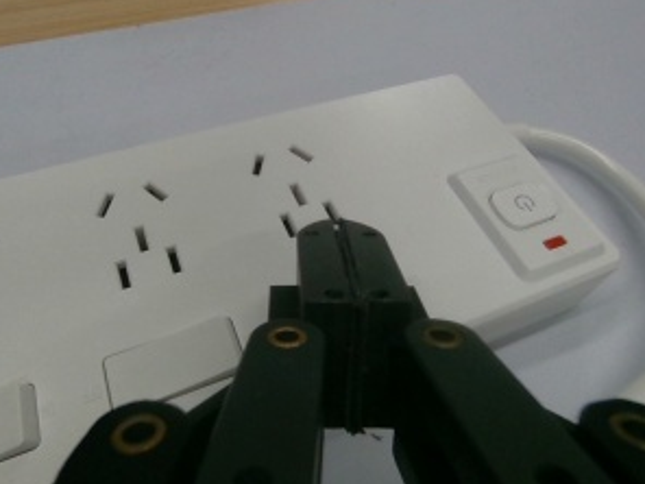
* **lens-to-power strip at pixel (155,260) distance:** 5 in
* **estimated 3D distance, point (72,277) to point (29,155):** 3 in
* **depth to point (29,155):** 6 in
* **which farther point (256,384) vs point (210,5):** Point (210,5)
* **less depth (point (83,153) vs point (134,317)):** Point (134,317)
